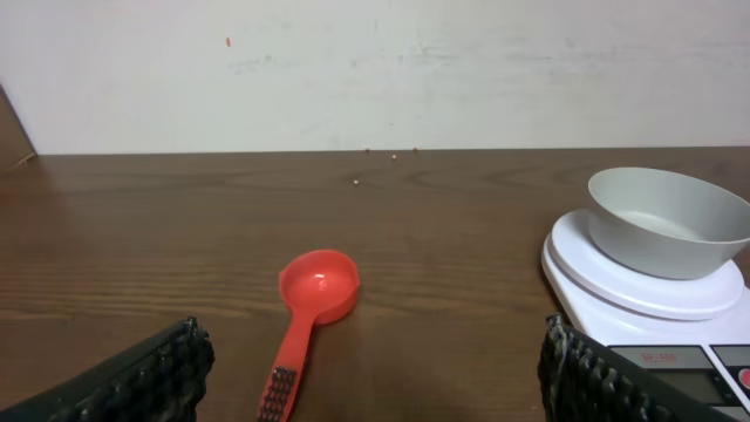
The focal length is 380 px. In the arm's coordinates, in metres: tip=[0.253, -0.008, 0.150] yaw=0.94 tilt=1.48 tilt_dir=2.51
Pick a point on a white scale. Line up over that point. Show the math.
White scale: pixel (639, 301)
Spot straight below the gripper: below the picture
Gap right in the picture ≈ 0.191 m
Gap up in the picture ≈ 0.141 m
Picture right, in the arm's axes = (cos(yaw), sin(yaw)) = (cos(0.94), sin(0.94)) = (0.590, 0.808)
Picture up, in the arm's axes = (-sin(yaw), cos(yaw)) = (-0.808, 0.590)
Move = gap right * picture right + gap up * picture up = 0.191 * (0.590, 0.808) + 0.141 * (-0.808, 0.590) = (-0.001, 0.238) m
New position = tip + move = (0.253, -0.008) + (-0.001, 0.238) = (0.252, 0.230) m
Length of the move = sqrt((-0.001)^2 + 0.238^2) = 0.238 m
Already lined up (within 0.02 m)? 0.238 >= 0.02, so no
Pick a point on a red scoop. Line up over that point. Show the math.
Red scoop: pixel (309, 307)
Spot straight below the gripper: below the picture
Gap right in the picture ≈ -0.058 m
Gap up in the picture ≈ 0.159 m
Picture right, in the arm's axes = (cos(yaw), sin(yaw)) = (cos(0.94), sin(0.94)) = (0.590, 0.808)
Picture up, in the arm's axes = (-sin(yaw), cos(yaw)) = (-0.808, 0.590)
Move = gap right * picture right + gap up * picture up = -0.058 * (0.590, 0.808) + 0.159 * (-0.808, 0.590) = (-0.163, 0.047) m
New position = tip + move = (0.253, -0.008) + (-0.163, 0.047) = (0.090, 0.039) m
Length of the move = sqrt((-0.163)^2 + 0.047^2) = 0.170 m
Already lined up (within 0.02 m)? 0.170 >= 0.02, so no
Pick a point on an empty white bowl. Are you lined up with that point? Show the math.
Empty white bowl: pixel (663, 220)
Spot straight below the gripper: below the picture
Gap right in the picture ≈ 0.265 m
Gap up in the picture ≈ 0.234 m
Picture right, in the arm's axes = (cos(yaw), sin(yaw)) = (cos(0.94), sin(0.94)) = (0.590, 0.808)
Picture up, in the arm's axes = (-sin(yaw), cos(yaw)) = (-0.808, 0.590)
Move = gap right * picture right + gap up * picture up = 0.265 * (0.590, 0.808) + 0.234 * (-0.808, 0.590) = (-0.033, 0.352) m
New position = tip + move = (0.253, -0.008) + (-0.033, 0.352) = (0.220, 0.344) m
Length of the move = sqrt((-0.033)^2 + 0.352^2) = 0.354 m
Lined up (within 0.02 m)? 0.354 >= 0.02, so no
